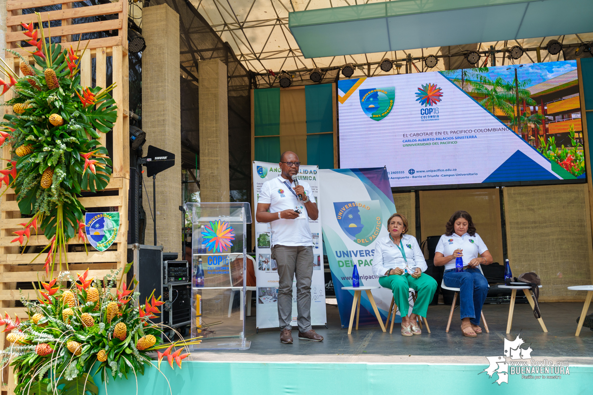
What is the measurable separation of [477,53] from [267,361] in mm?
8252

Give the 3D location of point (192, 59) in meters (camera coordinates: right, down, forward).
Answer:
(-1.79, -2.38, 7.60)

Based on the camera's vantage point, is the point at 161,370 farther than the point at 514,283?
No

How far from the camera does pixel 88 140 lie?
2701mm

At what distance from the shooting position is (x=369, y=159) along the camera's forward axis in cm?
848

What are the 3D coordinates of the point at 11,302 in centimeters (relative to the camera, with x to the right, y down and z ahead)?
(-192, 71, 295)

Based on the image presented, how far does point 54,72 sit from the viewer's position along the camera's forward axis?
269 centimetres

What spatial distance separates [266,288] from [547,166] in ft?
20.3

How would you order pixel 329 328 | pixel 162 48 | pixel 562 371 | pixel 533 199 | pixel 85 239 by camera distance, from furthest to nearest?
pixel 533 199 → pixel 162 48 → pixel 329 328 → pixel 85 239 → pixel 562 371

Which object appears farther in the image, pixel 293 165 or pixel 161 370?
pixel 293 165

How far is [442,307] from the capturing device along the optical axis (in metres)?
6.70

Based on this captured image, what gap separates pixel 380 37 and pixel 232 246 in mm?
4606

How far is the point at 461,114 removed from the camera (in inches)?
325

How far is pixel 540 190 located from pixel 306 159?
4.53 m

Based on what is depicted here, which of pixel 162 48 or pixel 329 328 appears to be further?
pixel 162 48

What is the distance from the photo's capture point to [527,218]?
8.02m

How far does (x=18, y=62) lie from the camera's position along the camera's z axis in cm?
310

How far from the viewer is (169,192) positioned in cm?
564

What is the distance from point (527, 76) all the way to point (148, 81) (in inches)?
268

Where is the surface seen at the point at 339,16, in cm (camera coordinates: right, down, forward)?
(60, -254, 616)

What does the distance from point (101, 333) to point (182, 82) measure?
5548 mm

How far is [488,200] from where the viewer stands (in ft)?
26.9

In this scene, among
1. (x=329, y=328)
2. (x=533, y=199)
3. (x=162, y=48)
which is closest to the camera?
(x=329, y=328)
